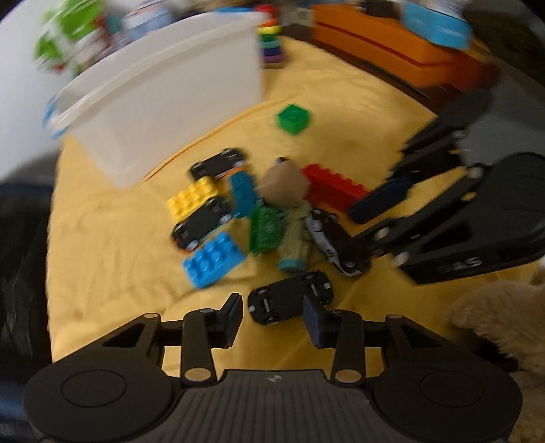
So how far away from us is the orange box located at (392, 44) in this picture? approx. 32.5cm
I need to know if the yellow cloth located at (102, 239) is closer than 10cm to the camera. Yes or no? no
Tell me how far it is between the yellow cloth located at (102, 239) and the orange box located at (392, 44). approx. 54.2cm
What is the true 3D distance from the spot at (379, 342) to the spot at (230, 335)? approx. 6.0cm
